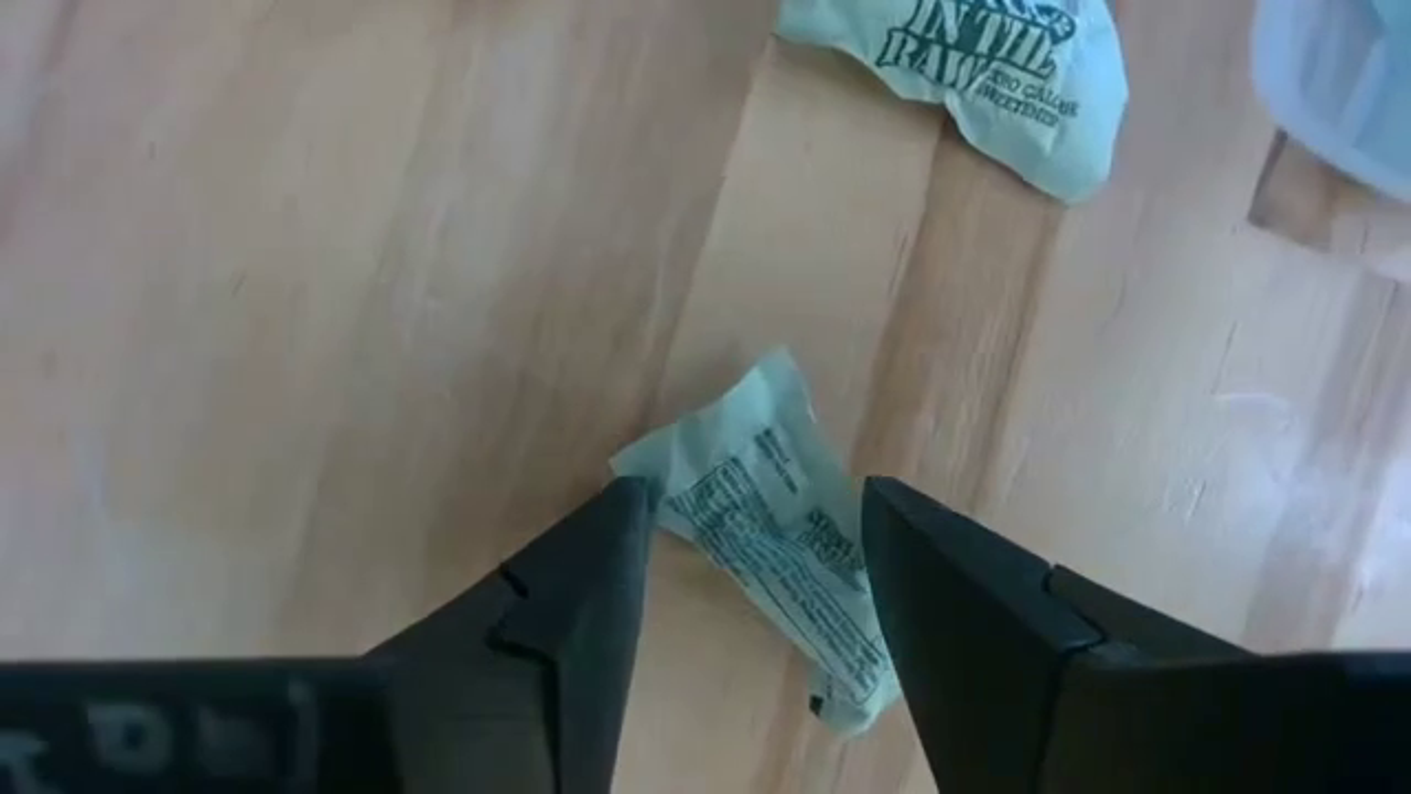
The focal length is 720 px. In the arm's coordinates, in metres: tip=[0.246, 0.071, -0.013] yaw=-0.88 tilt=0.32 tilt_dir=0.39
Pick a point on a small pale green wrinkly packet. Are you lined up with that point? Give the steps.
Small pale green wrinkly packet: at (761, 503)
Where the gripper would land: (772, 515)
Error right in the picture ≈ -0.002 m
Error up in the picture ≈ 0.002 m
Picture right, in the arm's axes = (cos(yaw), sin(yaw)) = (cos(-0.88), sin(-0.88)) = (0.637, -0.771)
Picture up, in the arm's axes = (-sin(yaw), cos(yaw)) = (0.771, 0.637)
Move = error right × picture right + error up × picture up = -0.002 × (0.637, -0.771) + 0.002 × (0.771, 0.637) = (0.000, 0.003) m
New position = tip + move = (0.246, 0.071) + (0.000, 0.003) = (0.246, 0.074) m
Distance to move = √(0.000² + 0.003²) = 0.003 m
Lined up (within 0.02 m)? 0.003 < 0.02, so yes
